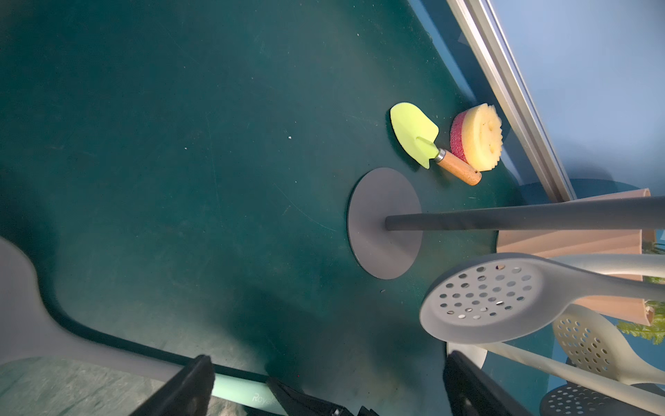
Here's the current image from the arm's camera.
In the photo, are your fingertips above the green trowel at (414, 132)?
no
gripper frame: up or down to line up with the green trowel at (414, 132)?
up
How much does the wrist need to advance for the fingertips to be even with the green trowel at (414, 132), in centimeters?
28.9 centimeters
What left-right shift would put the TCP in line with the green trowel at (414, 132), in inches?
right by 4.9 inches
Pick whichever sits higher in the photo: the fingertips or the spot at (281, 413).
the fingertips
